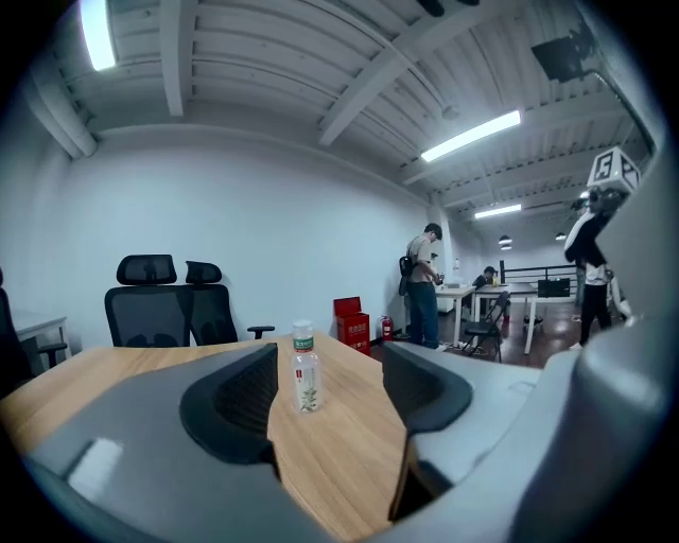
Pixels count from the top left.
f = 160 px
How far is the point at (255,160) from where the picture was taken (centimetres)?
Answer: 118.8 centimetres.
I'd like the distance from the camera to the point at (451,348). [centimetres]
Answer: 157.6 centimetres.
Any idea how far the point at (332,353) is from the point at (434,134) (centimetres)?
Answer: 242.9 centimetres.
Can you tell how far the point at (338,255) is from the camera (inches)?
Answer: 64.9 inches.
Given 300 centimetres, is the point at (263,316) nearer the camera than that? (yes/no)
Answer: Yes.
